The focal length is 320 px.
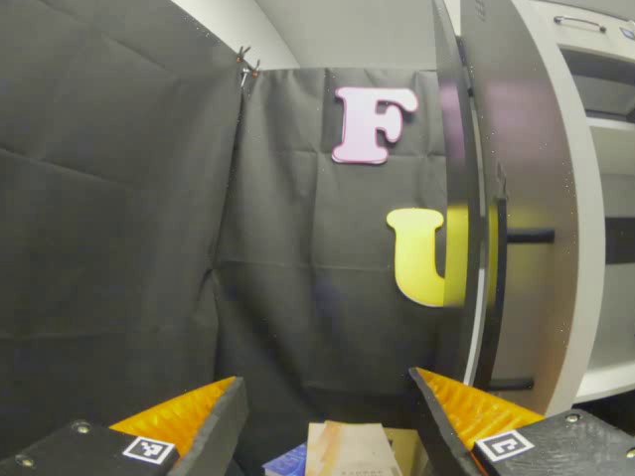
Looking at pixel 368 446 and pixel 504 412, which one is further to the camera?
pixel 368 446

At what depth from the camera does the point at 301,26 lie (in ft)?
6.70

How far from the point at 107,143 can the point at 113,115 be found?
0.279ft

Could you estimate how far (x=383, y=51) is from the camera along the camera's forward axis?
2.29 meters

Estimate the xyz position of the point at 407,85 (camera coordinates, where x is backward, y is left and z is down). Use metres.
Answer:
(-1.025, -0.340, -0.637)

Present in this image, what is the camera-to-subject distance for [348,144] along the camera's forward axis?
101.8 cm

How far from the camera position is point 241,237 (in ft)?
3.18

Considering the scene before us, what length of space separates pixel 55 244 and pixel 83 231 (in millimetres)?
81

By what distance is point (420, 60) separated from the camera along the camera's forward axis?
92.28 inches

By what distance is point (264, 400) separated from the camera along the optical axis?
2.913 ft

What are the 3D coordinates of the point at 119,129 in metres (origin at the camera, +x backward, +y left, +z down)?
(-0.627, 0.486, -0.293)

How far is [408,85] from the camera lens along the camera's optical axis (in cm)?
102.5

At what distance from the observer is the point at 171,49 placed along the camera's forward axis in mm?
744

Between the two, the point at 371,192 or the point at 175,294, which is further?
the point at 371,192

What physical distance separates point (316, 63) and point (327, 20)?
66.7 centimetres

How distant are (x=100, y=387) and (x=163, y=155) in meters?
0.70

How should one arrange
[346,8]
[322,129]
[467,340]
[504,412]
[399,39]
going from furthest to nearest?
[399,39] > [346,8] > [322,129] > [467,340] > [504,412]
